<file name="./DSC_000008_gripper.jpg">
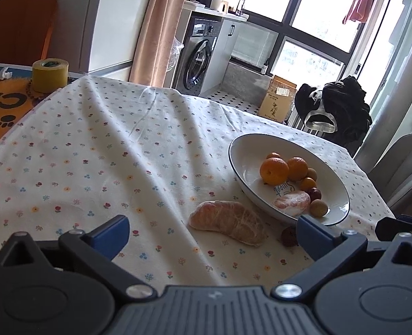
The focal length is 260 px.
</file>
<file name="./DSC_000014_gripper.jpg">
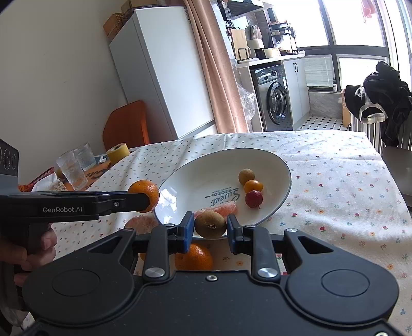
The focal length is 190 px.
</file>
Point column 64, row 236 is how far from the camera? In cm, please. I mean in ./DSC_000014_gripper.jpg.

32.1 cm

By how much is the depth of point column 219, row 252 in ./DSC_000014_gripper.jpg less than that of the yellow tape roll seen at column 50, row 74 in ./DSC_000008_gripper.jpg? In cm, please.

18.1 cm

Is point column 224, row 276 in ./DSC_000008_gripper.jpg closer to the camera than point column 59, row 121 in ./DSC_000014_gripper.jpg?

yep

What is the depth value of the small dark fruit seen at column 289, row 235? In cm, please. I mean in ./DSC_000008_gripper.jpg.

29.2 cm

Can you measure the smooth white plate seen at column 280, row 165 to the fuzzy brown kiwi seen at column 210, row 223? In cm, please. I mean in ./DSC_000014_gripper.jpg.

19.1 cm

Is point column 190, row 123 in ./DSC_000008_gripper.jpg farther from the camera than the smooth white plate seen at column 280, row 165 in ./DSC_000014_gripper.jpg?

yep

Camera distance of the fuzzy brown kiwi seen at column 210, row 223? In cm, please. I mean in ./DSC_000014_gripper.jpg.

12.5 cm

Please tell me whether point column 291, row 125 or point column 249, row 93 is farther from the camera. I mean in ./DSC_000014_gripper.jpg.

point column 291, row 125

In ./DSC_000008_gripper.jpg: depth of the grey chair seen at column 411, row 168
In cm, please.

93.2 cm

